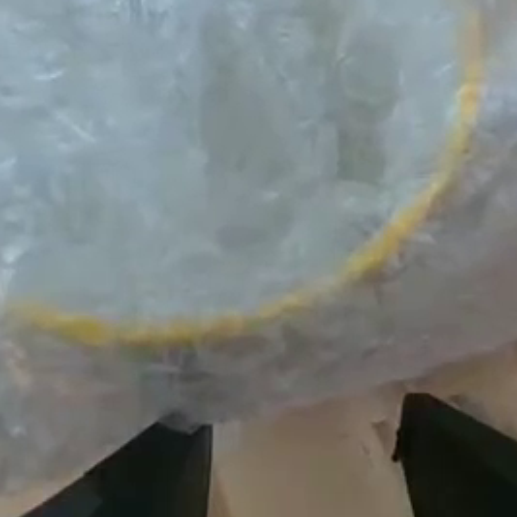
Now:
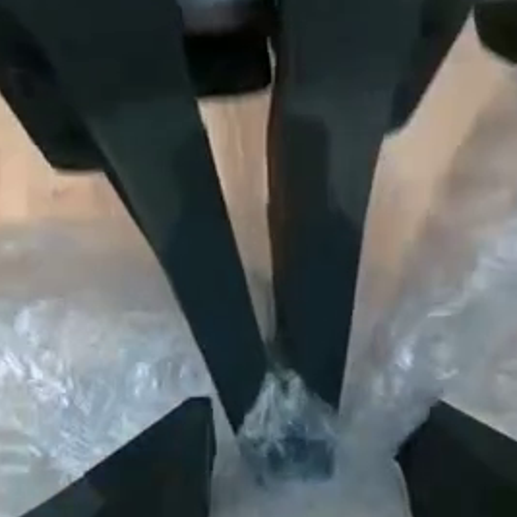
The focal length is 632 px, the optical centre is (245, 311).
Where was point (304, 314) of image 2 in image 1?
moved
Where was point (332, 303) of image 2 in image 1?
moved
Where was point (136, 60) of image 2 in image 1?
moved
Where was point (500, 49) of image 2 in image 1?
moved
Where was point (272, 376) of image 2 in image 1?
moved
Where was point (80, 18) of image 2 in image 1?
moved
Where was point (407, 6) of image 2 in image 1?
moved
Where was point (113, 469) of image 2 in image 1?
on the gripper
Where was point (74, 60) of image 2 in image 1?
moved
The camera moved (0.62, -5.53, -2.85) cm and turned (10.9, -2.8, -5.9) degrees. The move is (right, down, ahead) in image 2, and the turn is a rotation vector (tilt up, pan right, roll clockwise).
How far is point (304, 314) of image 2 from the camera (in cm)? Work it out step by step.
In image 1: it moved, so can't triangulate
Depth ~ 9.1 cm
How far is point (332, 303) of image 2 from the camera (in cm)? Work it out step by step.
In image 1: it moved, so can't triangulate
Depth ~ 9.2 cm
